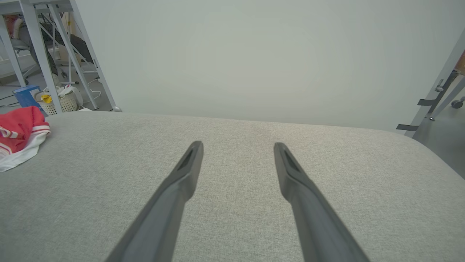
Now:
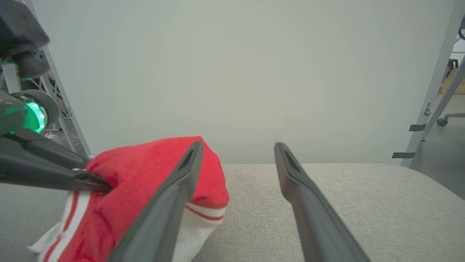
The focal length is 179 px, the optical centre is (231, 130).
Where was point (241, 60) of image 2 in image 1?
[265, 21]
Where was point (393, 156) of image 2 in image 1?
[397, 128]
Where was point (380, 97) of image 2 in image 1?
[396, 69]
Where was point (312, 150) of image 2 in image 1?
[322, 115]
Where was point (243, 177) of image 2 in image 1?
[260, 131]
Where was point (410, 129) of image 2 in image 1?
[418, 103]
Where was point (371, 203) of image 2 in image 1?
[368, 158]
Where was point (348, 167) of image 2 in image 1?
[353, 130]
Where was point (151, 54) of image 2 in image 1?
[176, 10]
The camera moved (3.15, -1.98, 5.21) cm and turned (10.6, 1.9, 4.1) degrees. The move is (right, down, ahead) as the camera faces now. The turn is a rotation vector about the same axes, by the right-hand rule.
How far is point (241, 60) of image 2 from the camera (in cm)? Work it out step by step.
Same point in image 1: (265, 21)
Lens distortion: small
Corrected for the turn = (265, 21) rotated by (-10.6, -1.9, -4.1) degrees = (250, 61)
Parallax in x = 250 - 241 = 9 px, too small to triangulate
Estimated depth ≈ 48.0 cm
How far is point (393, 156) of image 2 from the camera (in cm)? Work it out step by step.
Same point in image 1: (397, 128)
Lens distortion: small
Corrected for the turn = (397, 128) rotated by (-10.6, -1.9, -4.1) degrees = (388, 149)
Parallax in y = 149 - 156 = -7 px, too small to triangulate
Estimated depth ≈ 54.0 cm
